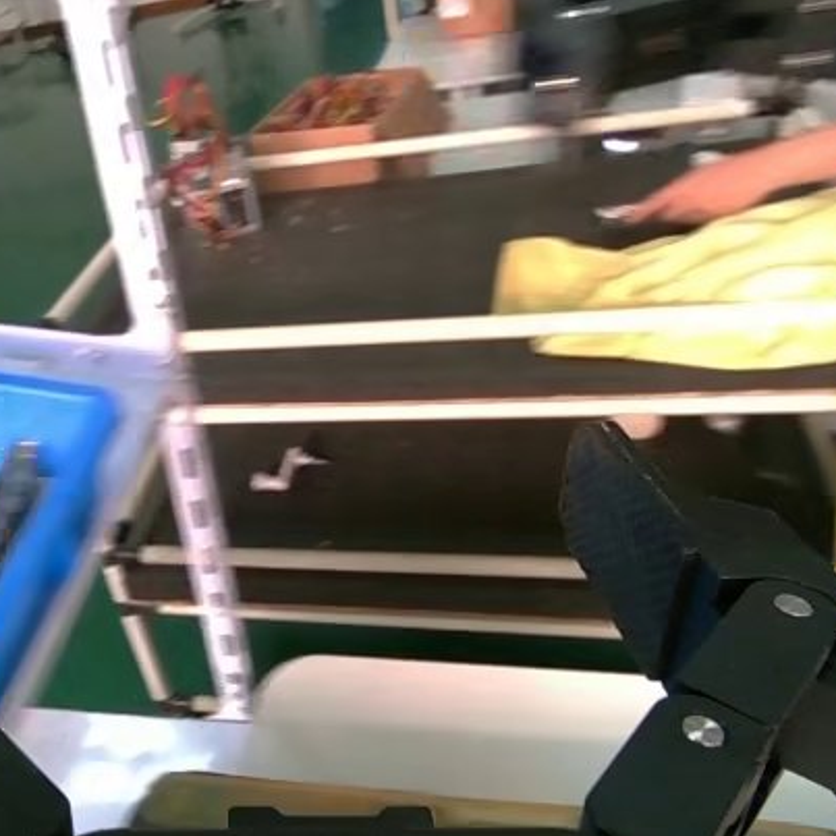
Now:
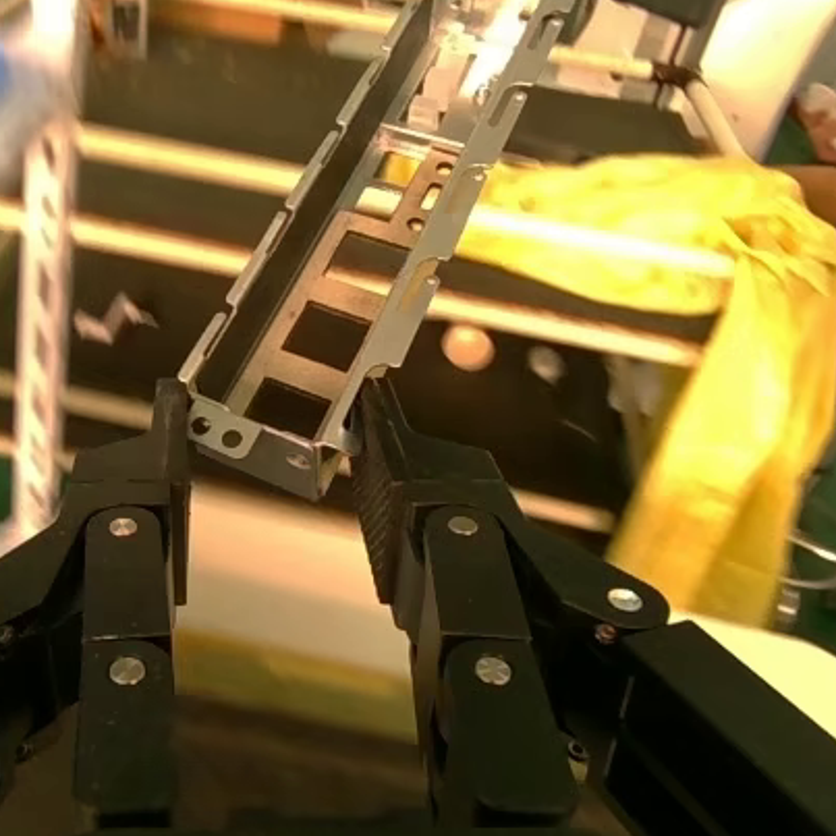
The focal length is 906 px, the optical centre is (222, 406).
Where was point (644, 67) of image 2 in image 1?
[747, 106]
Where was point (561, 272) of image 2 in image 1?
[690, 351]
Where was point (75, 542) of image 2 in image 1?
on the gripper
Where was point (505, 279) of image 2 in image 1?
[637, 369]
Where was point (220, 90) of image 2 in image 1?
[331, 251]
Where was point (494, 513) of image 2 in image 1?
on the gripper
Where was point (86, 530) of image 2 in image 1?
on the gripper
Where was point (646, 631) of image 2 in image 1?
on the gripper
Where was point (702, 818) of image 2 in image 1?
on the gripper
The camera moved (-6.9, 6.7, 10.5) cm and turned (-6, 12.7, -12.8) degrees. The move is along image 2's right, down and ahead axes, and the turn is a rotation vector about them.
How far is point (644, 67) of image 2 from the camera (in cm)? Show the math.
Same point in image 1: (747, 106)
Lens distortion: small
Without the rotation = (747, 106) rotated by (6, -12.7, 12.8) degrees = (576, 130)
Shift in x = 576 − 644 = -68 px
Pixels from centre = 576 − 222 = 354 px
Depth = (focal length × move right − pixels from centre × move ahead) ÷ shift = (906 × (-6.9) − 354 × 10.5) ÷ (-68) = (-6251.4 − 3717) ÷ (-68) = -9968.4 ÷ (-68) = 146.6 cm
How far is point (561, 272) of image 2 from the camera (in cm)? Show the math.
Same point in image 1: (690, 351)
Lens distortion: small
Without the rotation = (690, 351) rotated by (6, -12.7, 12.8) degrees = (472, 340)
Shift in x = 472 − 561 = -89 px
Pixels from centre = 472 − 222 = 250 px
Depth = (focal length × move right − pixels from centre × move ahead) ÷ shift = (906 × (-6.9) − 250 × 10.5) ÷ (-89) = (-6251.4 − 2625) ÷ (-89) = -8876.4 ÷ (-89) = 99.7 cm
